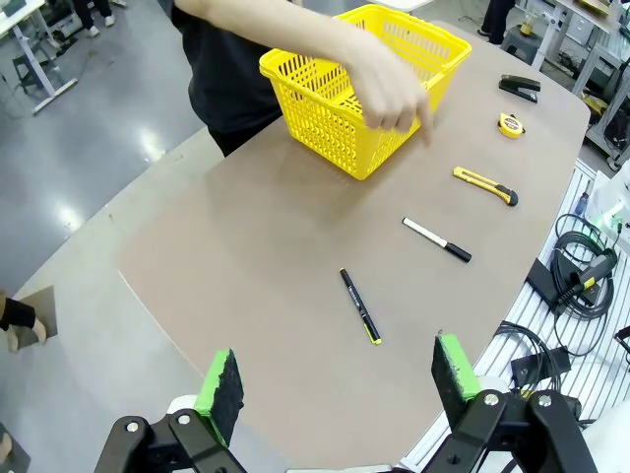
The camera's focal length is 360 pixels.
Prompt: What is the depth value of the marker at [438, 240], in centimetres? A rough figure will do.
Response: 59 cm

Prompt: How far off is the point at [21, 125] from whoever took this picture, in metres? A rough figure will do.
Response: 2.22 m

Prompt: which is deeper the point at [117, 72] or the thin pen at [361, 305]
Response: The point at [117, 72]

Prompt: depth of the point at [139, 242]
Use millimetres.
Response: 608 mm

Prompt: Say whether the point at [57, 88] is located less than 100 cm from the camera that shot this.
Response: No

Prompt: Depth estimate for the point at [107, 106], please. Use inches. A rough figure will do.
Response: 86 in

